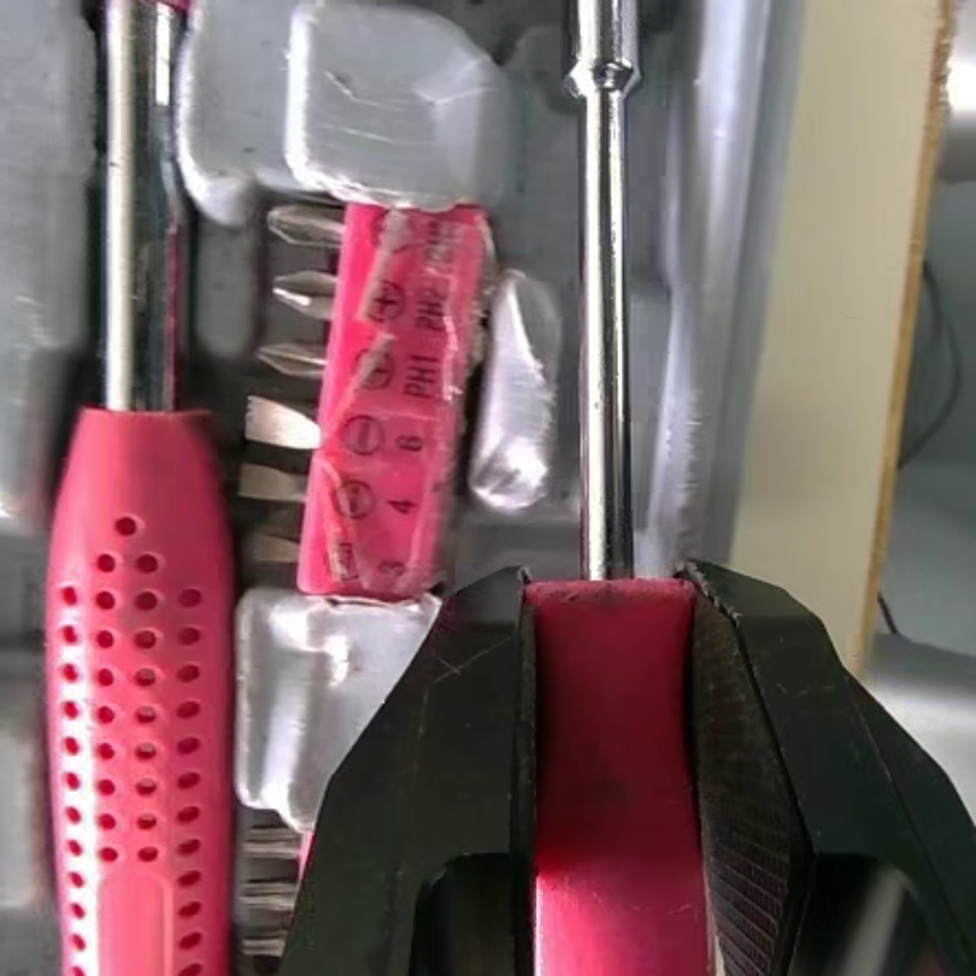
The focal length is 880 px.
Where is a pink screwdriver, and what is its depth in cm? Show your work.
Location: (141, 548)
Endpoints: (53, 527), (227, 527)
Size in pixels = 227 - 53 = 174 px
True size ~ 2.0 cm
Distance from the camera = focal length * true size / size in pixels = 880 * 2.0 / 174 = 10.1 cm
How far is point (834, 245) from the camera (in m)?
0.125
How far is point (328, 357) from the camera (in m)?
0.105
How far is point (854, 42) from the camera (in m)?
0.121
